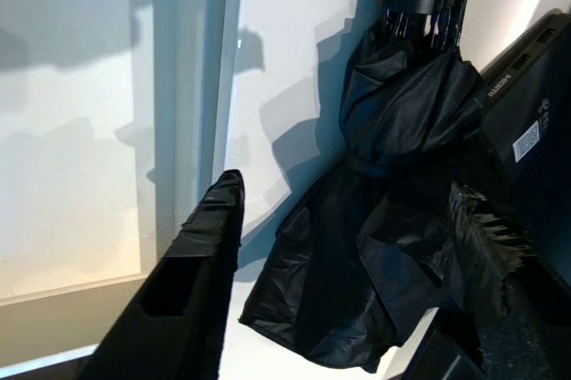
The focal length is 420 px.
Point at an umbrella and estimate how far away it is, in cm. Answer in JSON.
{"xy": [349, 284], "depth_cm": 25.3}
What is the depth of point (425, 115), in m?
0.215
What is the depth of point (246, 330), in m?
0.342
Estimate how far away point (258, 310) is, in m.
0.261
